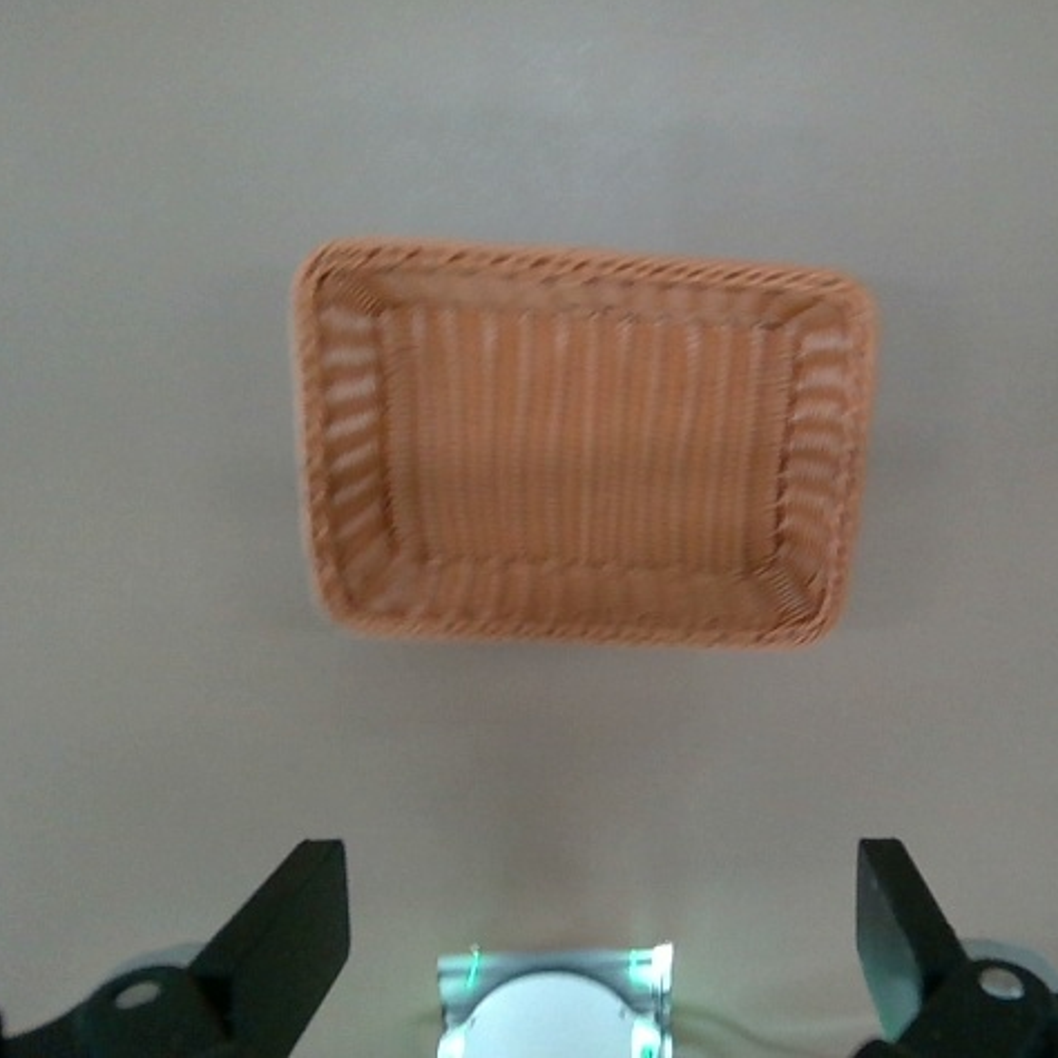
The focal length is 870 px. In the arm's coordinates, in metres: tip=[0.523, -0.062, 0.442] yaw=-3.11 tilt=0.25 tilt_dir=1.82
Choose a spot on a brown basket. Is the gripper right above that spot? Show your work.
Brown basket: pixel (588, 465)
Spot straight below the gripper: (605, 415)
Error right in the image: about -0.013 m
Error up in the image: about -0.035 m
Image right, in the arm's axes = (cos(yaw), sin(yaw)) = (cos(-3.11), sin(-3.11)) = (-1.000, -0.032)
Image up, in the arm's axes = (-sin(yaw), cos(yaw)) = (0.032, -1.000)
Move = error right * image right + error up * image up = -0.013 * (-1.000, -0.032) + (-0.035) * (0.032, -1.000) = (0.012, 0.035) m
New position = tip + move = (0.523, -0.062) + (0.012, 0.035) = (0.535, -0.027) m
Length of the move = sqrt(0.012^2 + 0.035^2) = 0.037 m
Lined up (within 0.02 m)? 0.037 >= 0.02, so no
